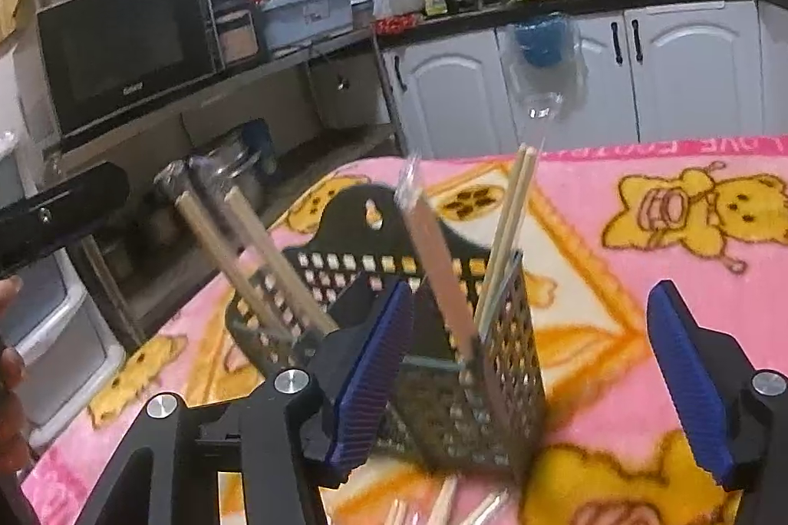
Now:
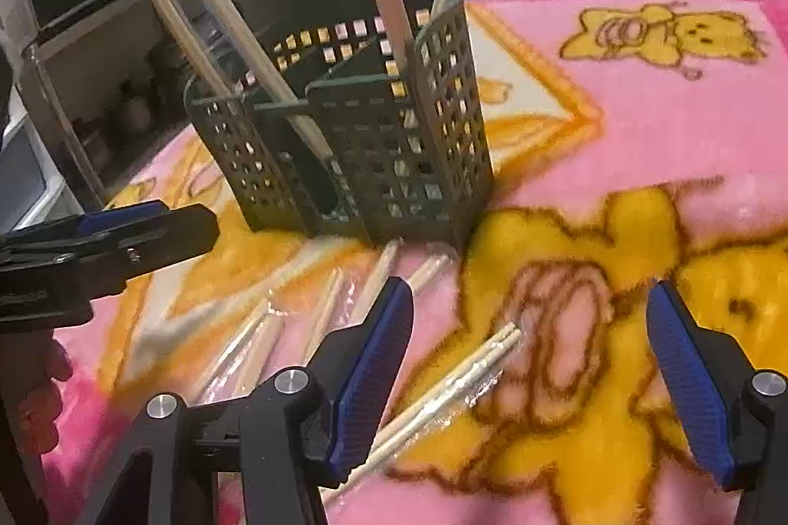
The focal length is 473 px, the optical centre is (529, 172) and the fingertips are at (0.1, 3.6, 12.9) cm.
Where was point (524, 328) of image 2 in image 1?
out of view
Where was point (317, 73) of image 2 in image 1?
[364, 301]
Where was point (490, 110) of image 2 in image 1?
[537, 317]
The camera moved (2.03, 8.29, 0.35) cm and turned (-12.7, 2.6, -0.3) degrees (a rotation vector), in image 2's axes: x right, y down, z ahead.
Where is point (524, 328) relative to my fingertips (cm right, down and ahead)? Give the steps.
In image 1: out of view, so can't triangulate
Depth by eye ≈ 21.0 cm
Right of the camera ≈ -0.3 cm
Down from the camera ≈ 7.2 cm
Offset = (right, down, depth) - fingertips = (-0.3, 7.2, 21.0) - (0.1, 3.6, 12.9) = (-0.4, 3.6, 8.1) cm
Would closing now pinch that exact spot? no
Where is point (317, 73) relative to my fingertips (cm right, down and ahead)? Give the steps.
In image 1: (364, 301)
Lens distortion: too large to triangulate
Depth by eye ≈ 28.0 cm
Right of the camera ≈ -13.8 cm
Down from the camera ≈ -6.4 cm
Offset = (right, down, depth) - fingertips = (-13.8, -6.4, 28.0) - (0.1, 3.6, 12.9) = (-13.9, -10.0, 15.1) cm
Would closing now pinch that exact spot? no
